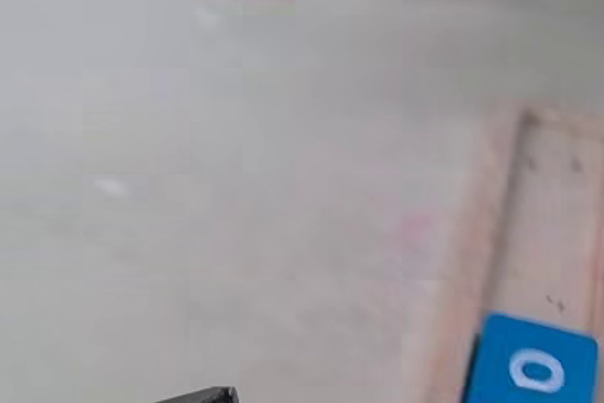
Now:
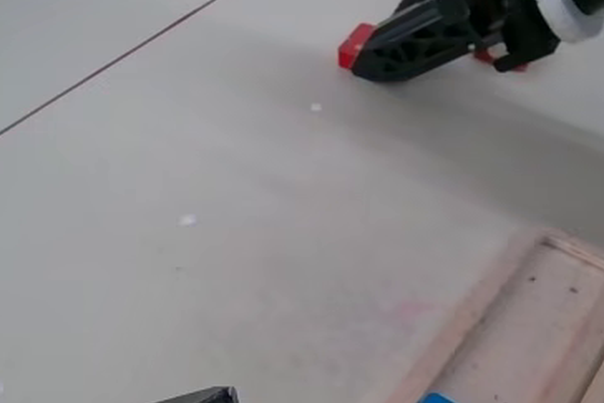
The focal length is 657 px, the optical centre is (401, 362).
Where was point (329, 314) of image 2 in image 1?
[328, 255]
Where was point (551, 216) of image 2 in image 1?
[519, 89]
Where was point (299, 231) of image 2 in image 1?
[251, 167]
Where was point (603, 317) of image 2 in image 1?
out of view
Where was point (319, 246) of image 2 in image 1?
[281, 179]
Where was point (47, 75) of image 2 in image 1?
out of view
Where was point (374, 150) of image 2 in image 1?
[297, 54]
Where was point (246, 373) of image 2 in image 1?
[260, 347]
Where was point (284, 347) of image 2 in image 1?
[293, 307]
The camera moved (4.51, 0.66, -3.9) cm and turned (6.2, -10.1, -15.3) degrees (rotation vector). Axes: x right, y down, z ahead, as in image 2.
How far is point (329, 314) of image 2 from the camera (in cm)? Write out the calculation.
Match in image 1: (328, 255)
Lens distortion: small
Without the rotation = (328, 255) rotated by (-6.2, 10.1, 15.3) degrees = (464, 326)
Shift in x = 464 - 329 = 135 px
Pixels from centre = 464 - 401 = 63 px
Depth = (focal length * move right - pixels from centre * move ahead) / shift = (657 * 4.51 - 63 * (-3.9)) / 135 = (2963.07 - (-245.7)) / 135 = 3208.77 / 135 = 23.8 cm
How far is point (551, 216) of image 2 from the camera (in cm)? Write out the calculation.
Match in image 1: (519, 89)
Lens distortion: small
Without the rotation = (519, 89) rotated by (-6.2, 10.1, 15.3) degrees = (697, 212)
Shift in x = 697 - 551 = 146 px
Pixels from centre = 697 - 401 = 296 px
Depth = (focal length * move right - pixels from centre * move ahead) / shift = (657 * 4.51 - 296 * (-3.9)) / 146 = (2963.07 - (-1154.4)) / 146 = 4117.47 / 146 = 28.2 cm
